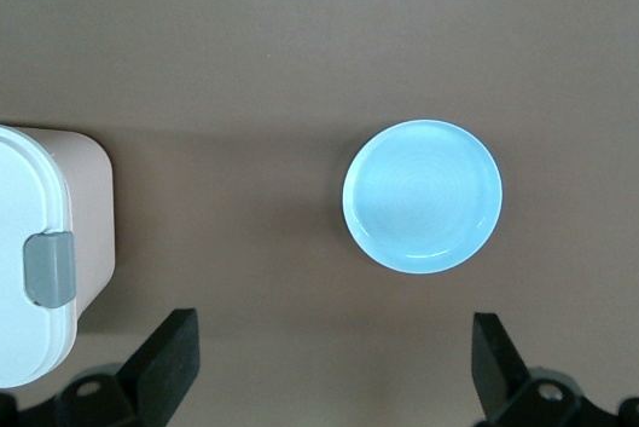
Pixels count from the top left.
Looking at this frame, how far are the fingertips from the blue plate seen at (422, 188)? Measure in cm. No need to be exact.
39cm
